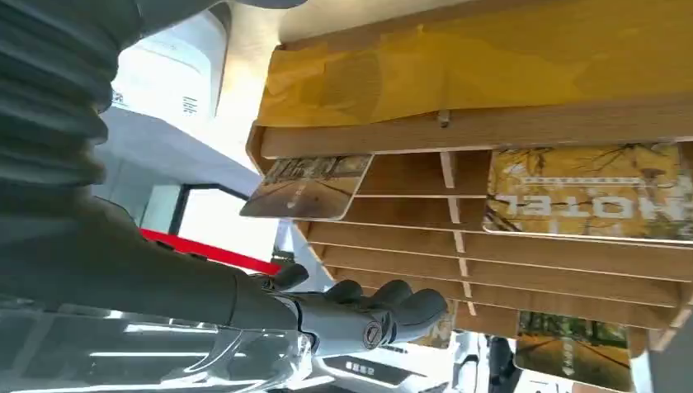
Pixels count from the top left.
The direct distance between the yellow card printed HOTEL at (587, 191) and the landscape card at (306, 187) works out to 109 mm.
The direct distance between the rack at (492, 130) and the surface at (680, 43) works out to 63 mm.
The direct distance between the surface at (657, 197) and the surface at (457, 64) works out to 86 mm.
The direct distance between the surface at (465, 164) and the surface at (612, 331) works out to 139 mm.
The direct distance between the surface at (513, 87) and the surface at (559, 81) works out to 16 mm.
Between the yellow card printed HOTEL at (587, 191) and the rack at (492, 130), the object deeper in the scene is the rack.
